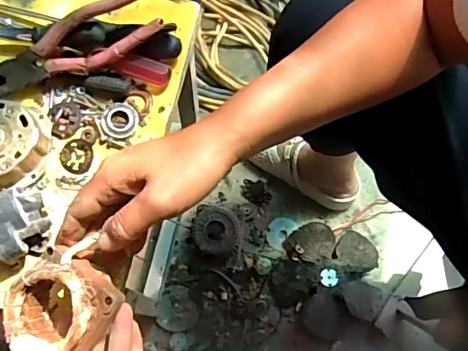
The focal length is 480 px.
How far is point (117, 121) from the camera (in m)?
0.454
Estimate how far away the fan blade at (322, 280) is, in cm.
84.0
